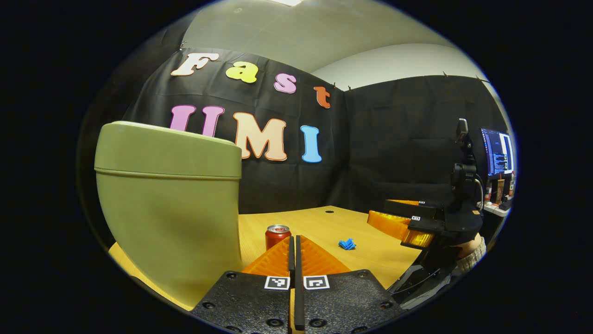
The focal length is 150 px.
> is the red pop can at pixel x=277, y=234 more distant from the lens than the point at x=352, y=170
No.
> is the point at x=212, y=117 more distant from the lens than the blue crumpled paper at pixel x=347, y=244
Yes.
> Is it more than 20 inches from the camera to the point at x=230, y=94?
Yes.
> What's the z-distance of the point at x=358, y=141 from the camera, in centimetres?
112.2 centimetres.
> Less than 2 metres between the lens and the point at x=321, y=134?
Yes.
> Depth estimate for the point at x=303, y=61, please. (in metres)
1.859 metres.
